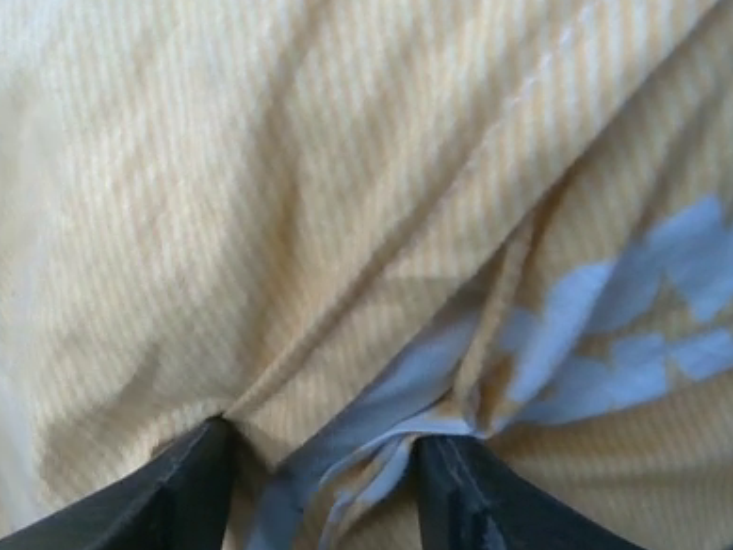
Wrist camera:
Q: What is the depth value of point (276, 236)?
A: 13.5 cm
Q: Determine whether point (473, 78) is located at a distance greater than 8 cm from the camera. Write 1 for yes and 0 for no.
A: 1
Q: please estimate depth for point (543, 119)
A: 11.5 cm
Q: Let me know the depth of point (390, 345).
A: 13.2 cm
Q: Estimate the camera's range to point (332, 355).
A: 13.4 cm
Q: Guess how far point (385, 245) is from the lens.
A: 12.8 cm
Q: Tell me how far into the scene point (675, 522) sits, measured from the camera.
A: 14.1 cm
